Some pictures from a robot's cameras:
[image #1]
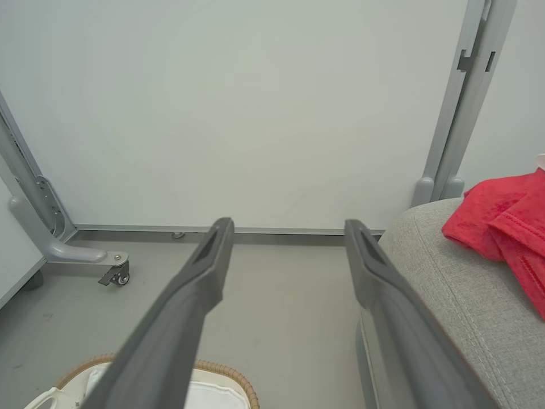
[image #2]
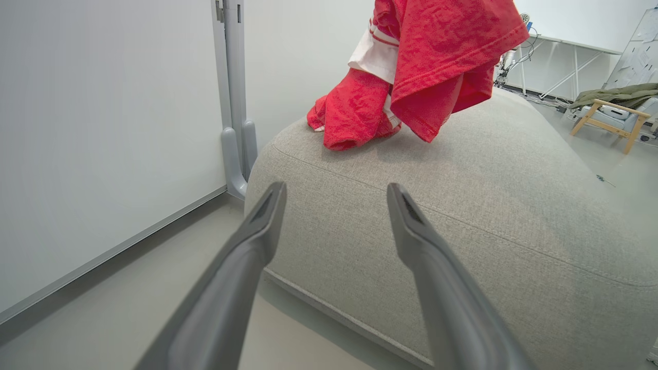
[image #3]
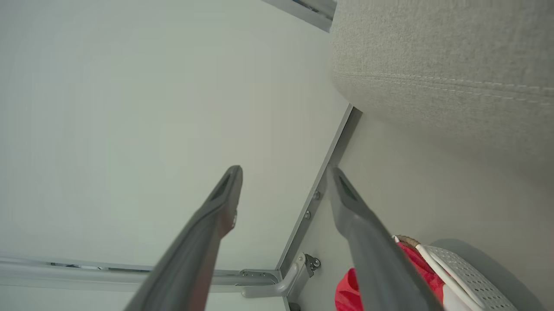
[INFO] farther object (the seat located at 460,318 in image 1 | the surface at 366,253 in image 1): seat located at 460,318 in image 1
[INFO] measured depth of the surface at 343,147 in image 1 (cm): 61.5
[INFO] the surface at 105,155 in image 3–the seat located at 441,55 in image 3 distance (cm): 76.1
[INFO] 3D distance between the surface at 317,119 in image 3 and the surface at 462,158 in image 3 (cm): 39.1
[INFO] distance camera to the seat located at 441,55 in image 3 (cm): 16.5
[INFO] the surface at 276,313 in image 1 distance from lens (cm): 62.6
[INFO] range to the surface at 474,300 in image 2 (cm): 5.8
